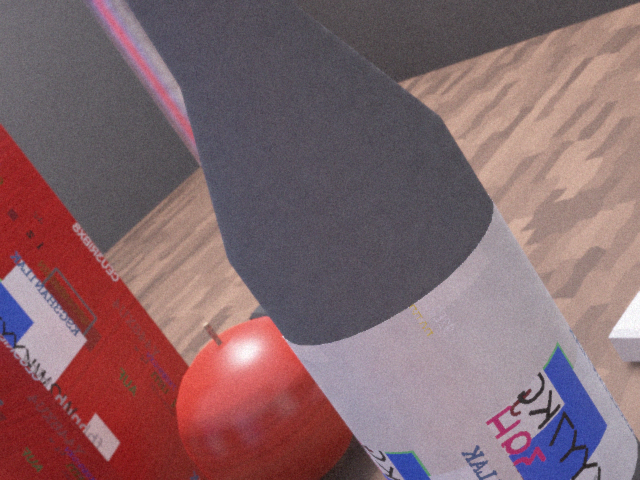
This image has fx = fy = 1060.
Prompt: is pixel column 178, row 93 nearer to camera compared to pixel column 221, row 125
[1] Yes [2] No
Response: [2] No

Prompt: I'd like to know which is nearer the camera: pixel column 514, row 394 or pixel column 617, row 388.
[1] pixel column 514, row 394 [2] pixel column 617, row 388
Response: [1] pixel column 514, row 394

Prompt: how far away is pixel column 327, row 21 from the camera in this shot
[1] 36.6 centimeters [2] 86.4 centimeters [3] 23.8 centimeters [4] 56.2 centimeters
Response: [2] 86.4 centimeters

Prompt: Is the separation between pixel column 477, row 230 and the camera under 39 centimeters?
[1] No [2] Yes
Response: [2] Yes

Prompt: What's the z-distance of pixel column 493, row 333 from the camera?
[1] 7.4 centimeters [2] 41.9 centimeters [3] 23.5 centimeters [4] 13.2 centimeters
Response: [3] 23.5 centimeters

